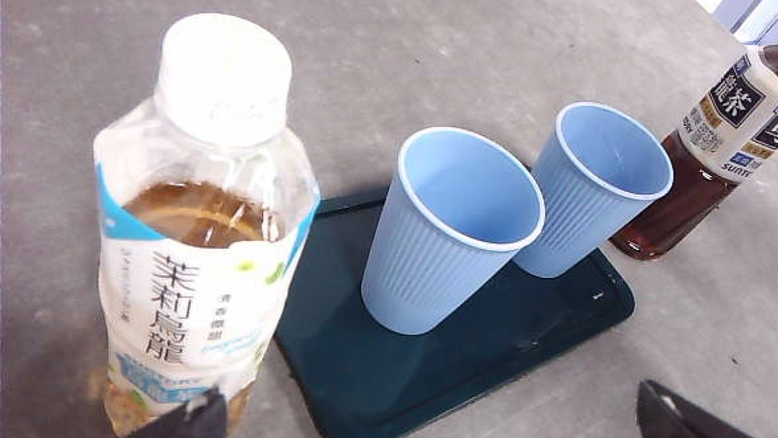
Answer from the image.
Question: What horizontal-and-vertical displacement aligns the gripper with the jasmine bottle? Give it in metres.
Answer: 0.064 meters left; 0.021 meters up

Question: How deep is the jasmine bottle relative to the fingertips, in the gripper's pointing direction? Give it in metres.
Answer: 0.049 meters

